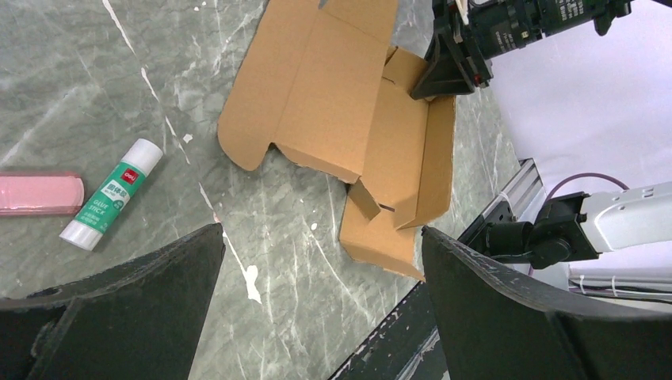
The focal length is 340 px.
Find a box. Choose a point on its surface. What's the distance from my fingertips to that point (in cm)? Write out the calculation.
Where the fingertips would meet: pixel (321, 232), depth ≈ 14.9 cm
Box: pixel (320, 102), depth ≈ 34.9 cm
Ahead = object depth - fingertip depth = 34.9 - 14.9 = 20.0 cm
Right of the fingertips ≈ -0.9 cm
Down from the fingertips ≈ -10.9 cm
Distance = √(ahead² + right² + down²) = √(20.0² + (-0.9)² + (-10.9)²) = 22.8 cm
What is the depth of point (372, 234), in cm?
37.9
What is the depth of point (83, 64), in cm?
24.2
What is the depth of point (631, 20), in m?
0.541
